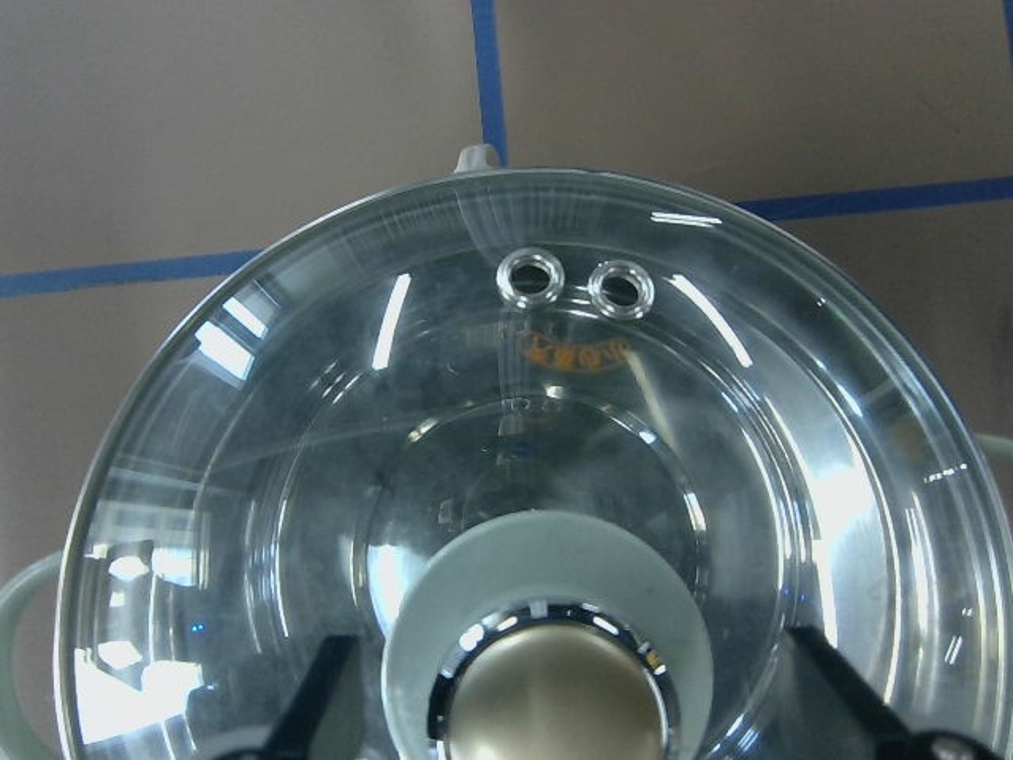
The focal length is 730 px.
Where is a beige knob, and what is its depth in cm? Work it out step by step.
Position in the image: (554, 692)
Edge pixels: (456, 691), (654, 691)
Span in pixels = 654 - 456 = 198 px
Actual span ~ 3.5 cm
Depth = focal length * actual span / span in pixels = 730 * 3.5 / 198 = 12.9 cm
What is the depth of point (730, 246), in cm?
18.7
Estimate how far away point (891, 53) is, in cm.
32.8
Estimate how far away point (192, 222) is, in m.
0.33
